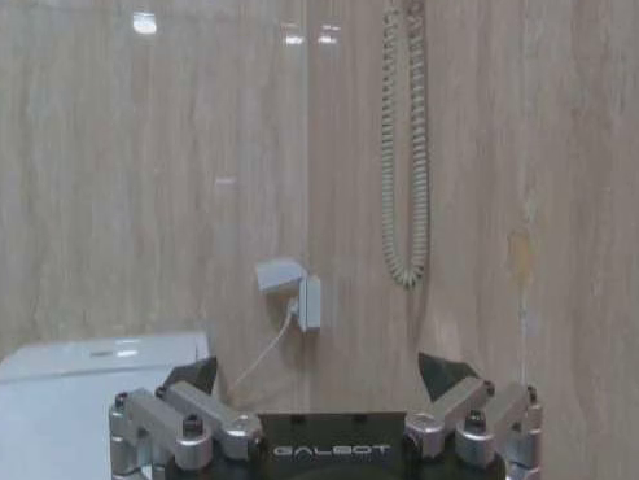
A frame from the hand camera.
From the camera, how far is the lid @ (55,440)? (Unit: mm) Maybe 586 mm.
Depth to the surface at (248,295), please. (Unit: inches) Close to 40.4 in.
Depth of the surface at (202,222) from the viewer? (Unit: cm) It's about 100.3 cm away.
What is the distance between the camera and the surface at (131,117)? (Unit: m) Roughly 0.973 m from the viewpoint.
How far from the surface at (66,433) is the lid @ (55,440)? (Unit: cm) I get 1.5 cm.
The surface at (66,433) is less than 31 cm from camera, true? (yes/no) no
